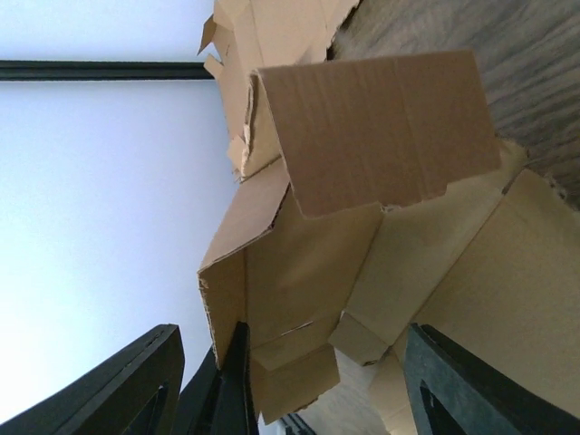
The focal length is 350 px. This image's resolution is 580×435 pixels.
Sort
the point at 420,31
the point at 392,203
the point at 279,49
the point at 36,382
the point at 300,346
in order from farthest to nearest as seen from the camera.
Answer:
the point at 36,382
the point at 279,49
the point at 300,346
the point at 420,31
the point at 392,203

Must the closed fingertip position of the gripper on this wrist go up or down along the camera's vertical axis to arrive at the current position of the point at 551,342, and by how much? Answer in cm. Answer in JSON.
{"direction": "down", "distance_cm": 2.4}

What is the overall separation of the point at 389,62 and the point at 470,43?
10.2 cm

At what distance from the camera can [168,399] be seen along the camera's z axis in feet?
0.277

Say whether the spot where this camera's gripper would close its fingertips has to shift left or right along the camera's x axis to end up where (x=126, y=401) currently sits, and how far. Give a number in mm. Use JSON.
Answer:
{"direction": "left", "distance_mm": 31}

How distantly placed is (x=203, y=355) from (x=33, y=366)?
303mm

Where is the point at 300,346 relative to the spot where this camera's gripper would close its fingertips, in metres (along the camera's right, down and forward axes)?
(0.009, 0.076, 0.205)

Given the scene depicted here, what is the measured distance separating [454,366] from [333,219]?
154mm

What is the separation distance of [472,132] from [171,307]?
71.4 centimetres

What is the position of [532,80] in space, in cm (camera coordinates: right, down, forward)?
(10.9, -6.1, 15.6)

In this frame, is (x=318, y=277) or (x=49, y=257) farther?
(x=49, y=257)

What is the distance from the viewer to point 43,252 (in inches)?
26.75

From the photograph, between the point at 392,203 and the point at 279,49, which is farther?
the point at 279,49

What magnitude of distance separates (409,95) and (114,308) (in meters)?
0.733

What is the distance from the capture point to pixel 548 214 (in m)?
0.157

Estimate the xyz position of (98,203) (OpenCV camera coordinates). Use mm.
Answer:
(-392, -29, 726)

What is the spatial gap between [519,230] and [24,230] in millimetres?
804

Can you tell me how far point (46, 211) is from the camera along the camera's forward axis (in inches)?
27.34

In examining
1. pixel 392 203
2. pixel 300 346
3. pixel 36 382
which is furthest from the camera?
pixel 36 382

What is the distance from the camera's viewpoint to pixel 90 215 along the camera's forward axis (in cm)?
71.7

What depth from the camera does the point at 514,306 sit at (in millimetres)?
180

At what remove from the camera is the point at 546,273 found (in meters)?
0.162

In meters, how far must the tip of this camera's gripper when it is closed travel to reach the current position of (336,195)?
0.045

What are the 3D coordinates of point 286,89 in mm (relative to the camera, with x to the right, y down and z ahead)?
(0, -37, 103)

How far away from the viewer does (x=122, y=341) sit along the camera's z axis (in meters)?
0.693

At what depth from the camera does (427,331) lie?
84 mm

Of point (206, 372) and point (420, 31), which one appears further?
point (420, 31)
